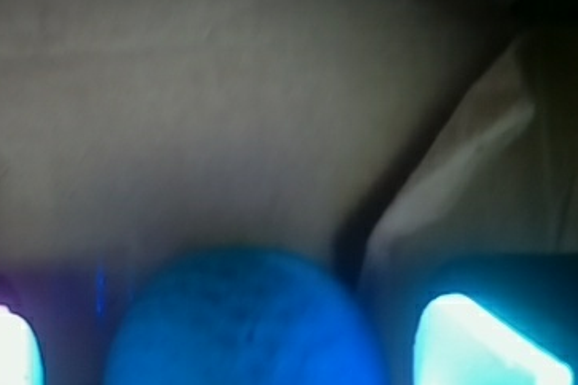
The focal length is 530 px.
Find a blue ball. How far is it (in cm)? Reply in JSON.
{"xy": [246, 382], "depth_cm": 6.3}
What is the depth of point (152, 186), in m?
0.091
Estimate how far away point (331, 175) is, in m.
0.098
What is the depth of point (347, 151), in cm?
9.9
